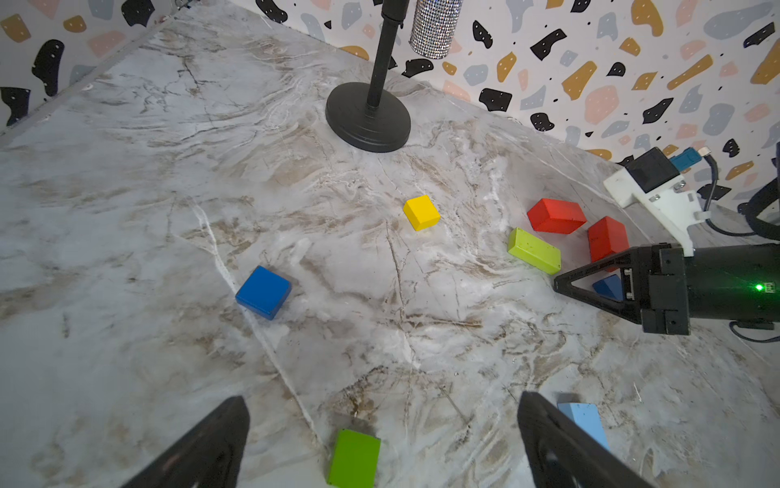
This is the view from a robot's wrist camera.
If the photo were cut vertically halfway between the green block seen at (526, 246) and the blue block seen at (264, 292), would the green block seen at (526, 246) be on the right or left piece?
A. right
B. left
Answer: A
Measured horizontally, which side edge of the photo is a longer distance from the blue block seen at (264, 292): left or right?
A. right
B. left
Answer: A
If depth keying removed only the more distant of the blue cube seen at (607, 287) and the blue block seen at (264, 292), would the blue block seen at (264, 292) stay in the picture?
A. yes
B. no
Answer: A
One statement says the blue cube seen at (607, 287) is right of the image centre; another says it is left. Which should be accepted, the second or the first?
A. the first
B. the second
Answer: A
